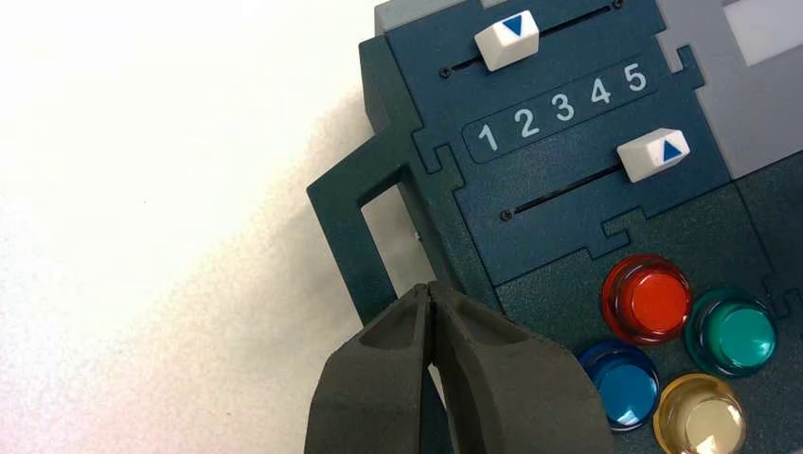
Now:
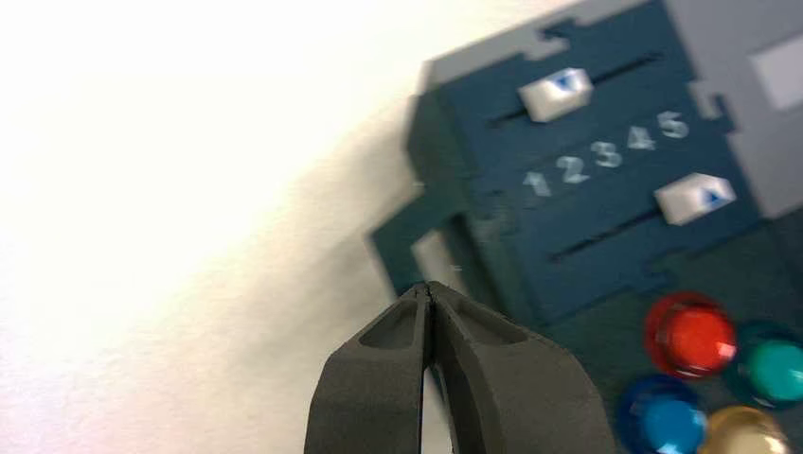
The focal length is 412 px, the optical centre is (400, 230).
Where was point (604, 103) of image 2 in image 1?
[563, 52]
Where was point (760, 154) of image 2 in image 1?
[727, 110]
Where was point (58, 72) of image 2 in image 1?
out of view
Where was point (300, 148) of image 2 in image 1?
[257, 112]
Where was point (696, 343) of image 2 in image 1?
[654, 308]
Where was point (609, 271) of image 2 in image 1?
[565, 231]
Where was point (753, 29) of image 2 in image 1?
out of view
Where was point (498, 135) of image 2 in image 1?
[448, 85]
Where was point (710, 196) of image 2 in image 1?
[673, 152]
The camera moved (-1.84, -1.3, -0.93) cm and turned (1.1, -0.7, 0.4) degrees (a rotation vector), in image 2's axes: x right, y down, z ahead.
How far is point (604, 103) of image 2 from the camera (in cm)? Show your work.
Match in image 1: (563, 52)
Lens distortion: small
Corrected for the turn = (563, 52) rotated by (-1.1, 0.7, -0.4) degrees = (566, 59)
Disparity in y = 59 - 103 = -44 px
Pixels from centre = 59 - 230 = -171 px
Depth = (focal length · move down - pixels from centre · move ahead) / disparity = (412 · (-1.3) - (-171) · (-0.93)) / (-44) = (-535.6 - 159.03) / (-44) = -694.63 / (-44) = 15.8 cm
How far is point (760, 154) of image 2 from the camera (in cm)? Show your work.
Match in image 1: (727, 110)
Lens distortion: small
Corrected for the turn = (727, 110) rotated by (-1.1, 0.7, -0.4) degrees = (733, 115)
Disparity in y = 115 - 154 = -39 px
Pixels from centre = 115 - 230 = -115 px
Depth = (focal length · move down - pixels from centre · move ahead) / disparity = (412 · (-1.3) - (-115) · (-0.93)) / (-39) = (-535.6 - 106.95) / (-39) = -642.55 / (-39) = 16.5 cm
